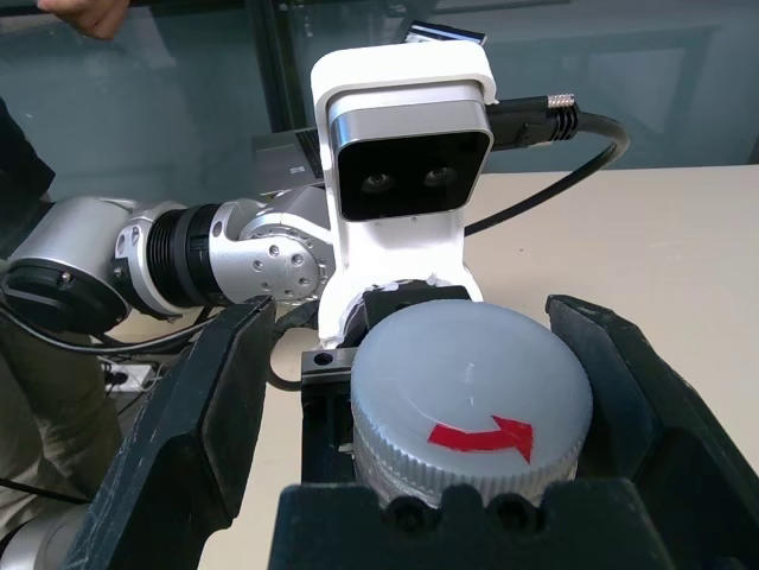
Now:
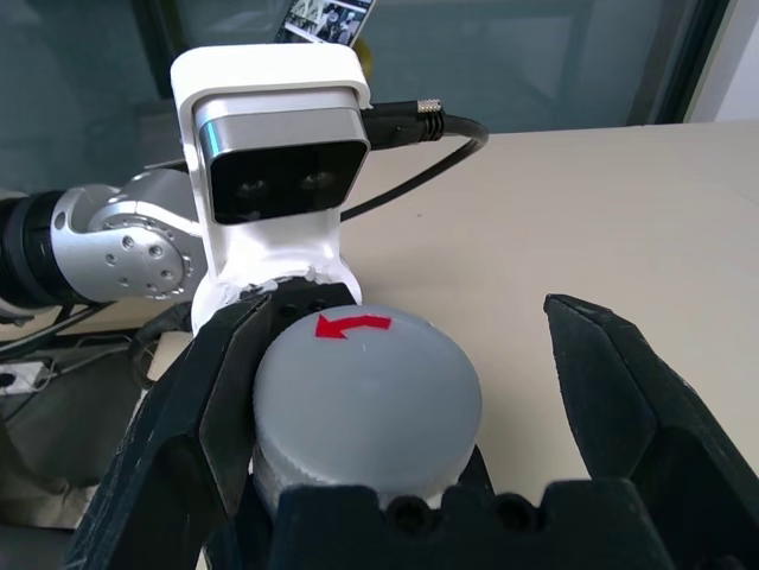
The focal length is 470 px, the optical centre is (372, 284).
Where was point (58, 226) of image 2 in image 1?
[215, 234]
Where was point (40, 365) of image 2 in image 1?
[149, 367]
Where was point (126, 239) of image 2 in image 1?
[272, 247]
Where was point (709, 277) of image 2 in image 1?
out of view
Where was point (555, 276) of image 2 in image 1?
[668, 314]
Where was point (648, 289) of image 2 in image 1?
out of view
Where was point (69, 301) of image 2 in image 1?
[215, 302]
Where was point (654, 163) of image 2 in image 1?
out of view
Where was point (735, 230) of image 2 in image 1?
out of view
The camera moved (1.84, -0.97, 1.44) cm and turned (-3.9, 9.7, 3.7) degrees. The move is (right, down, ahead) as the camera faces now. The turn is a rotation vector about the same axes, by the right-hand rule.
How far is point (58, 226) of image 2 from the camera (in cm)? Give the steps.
In image 1: (215, 234)
Lens distortion: small
Corrected for the turn = (215, 234) rotated by (3.9, -9.7, -3.7) degrees = (114, 210)
Parallax in x = 114 - 58 = 56 px
Pixels from centre = 114 - 372 = -258 px
Depth = (focal length * move right - pixels from centre * move ahead) / parallax = (470 * 1.84 - (-258) * 1.44) / 56 = (864.8 - (-371.52)) / 56 = 1236.32 / 56 = 22.1 cm
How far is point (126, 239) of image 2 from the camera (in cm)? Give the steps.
In image 1: (272, 247)
Lens distortion: small
Corrected for the turn = (272, 247) rotated by (3.9, -9.7, -3.7) degrees = (180, 221)
Parallax in x = 180 - 126 = 54 px
Pixels from centre = 180 - 372 = -192 px
Depth = (focal length * move right - pixels from centre * move ahead) / parallax = (470 * 1.84 - (-192) * 1.44) / 54 = (864.8 - (-276.48)) / 54 = 1141.28 / 54 = 21.1 cm
